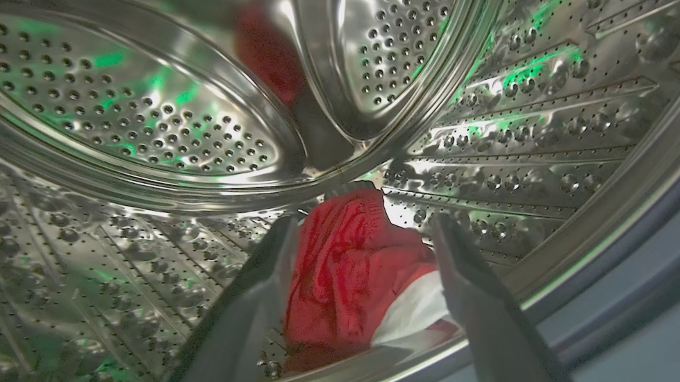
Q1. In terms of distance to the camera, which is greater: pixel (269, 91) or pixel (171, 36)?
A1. pixel (269, 91)

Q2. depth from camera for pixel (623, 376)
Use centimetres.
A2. 11.7

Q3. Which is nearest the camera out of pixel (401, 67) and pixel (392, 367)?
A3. pixel (392, 367)

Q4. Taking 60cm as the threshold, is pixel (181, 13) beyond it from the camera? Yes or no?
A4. no

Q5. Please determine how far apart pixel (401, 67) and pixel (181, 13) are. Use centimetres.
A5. 22.2

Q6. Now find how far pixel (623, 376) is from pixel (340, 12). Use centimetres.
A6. 35.6

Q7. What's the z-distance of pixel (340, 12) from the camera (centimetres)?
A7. 34.8

